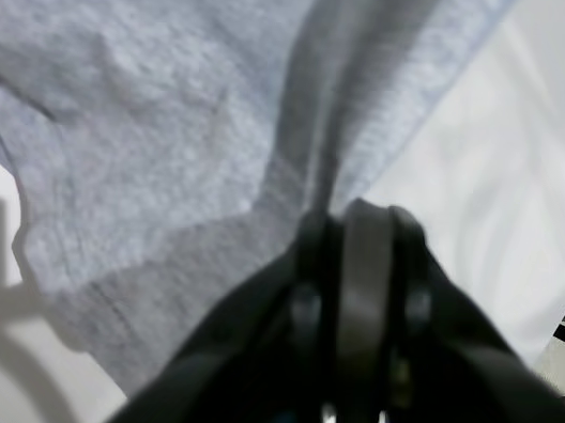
The depth gap between pixel <91, 248> and the farther pixel <463, 158> is 7 cm.
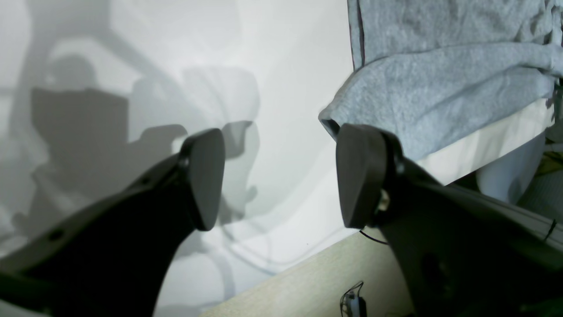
The depth gap between pixel <348, 43> and the farther pixel <503, 122> is 19 cm.
